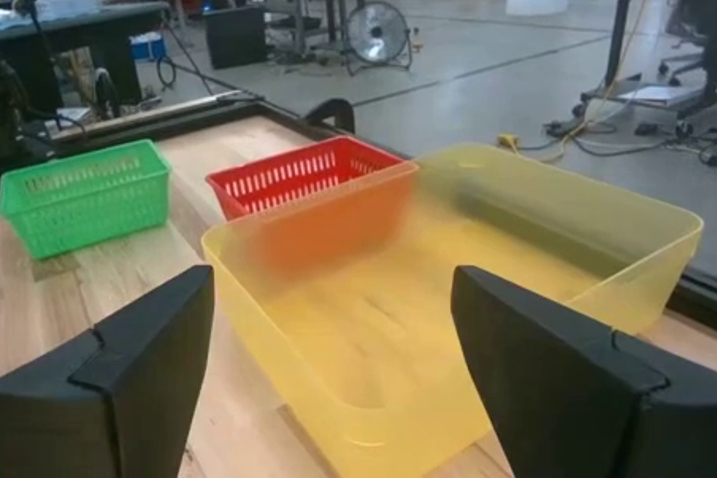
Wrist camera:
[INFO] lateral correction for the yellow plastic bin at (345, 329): right
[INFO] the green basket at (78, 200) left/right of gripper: left
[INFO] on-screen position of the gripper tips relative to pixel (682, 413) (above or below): above
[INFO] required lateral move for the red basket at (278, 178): left
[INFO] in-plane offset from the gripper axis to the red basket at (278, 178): left: 0.02 m, then down: 0.10 m
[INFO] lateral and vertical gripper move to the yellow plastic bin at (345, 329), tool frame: right: 0.03 m, then down: 0.15 m
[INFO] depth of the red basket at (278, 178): 0.48 m
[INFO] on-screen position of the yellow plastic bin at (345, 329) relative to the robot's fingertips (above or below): below
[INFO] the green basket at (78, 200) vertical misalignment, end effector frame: down: 0.11 m
